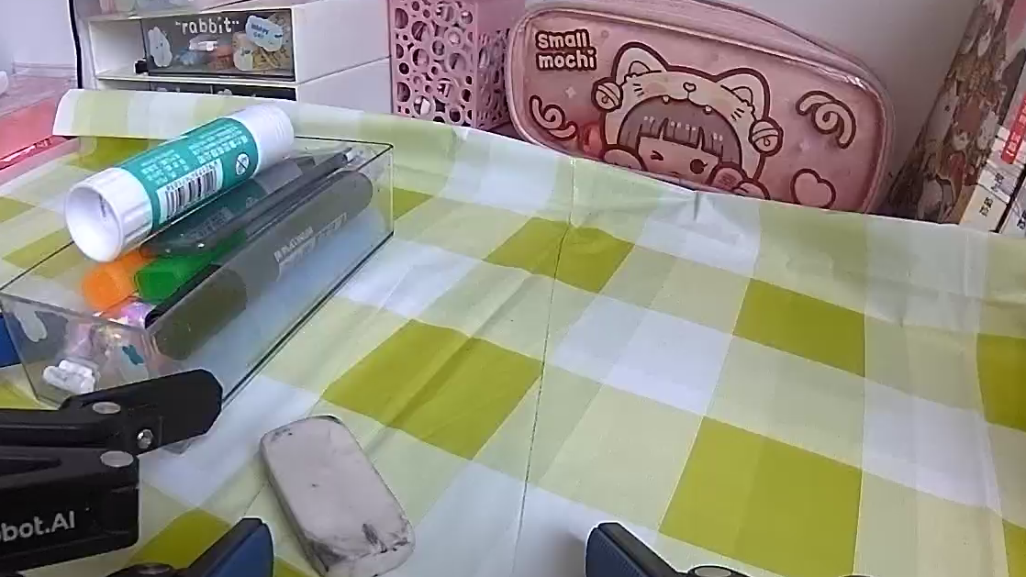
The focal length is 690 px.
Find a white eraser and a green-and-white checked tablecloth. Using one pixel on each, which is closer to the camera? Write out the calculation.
White eraser: pixel (337, 512), depth ≈ 17.0 cm
Green-and-white checked tablecloth: pixel (742, 400), depth ≈ 21.5 cm
Compare the depths: 17.0 < 21.5
Closer: white eraser
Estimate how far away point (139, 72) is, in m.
0.446
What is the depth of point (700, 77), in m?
0.316
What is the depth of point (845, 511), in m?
0.171
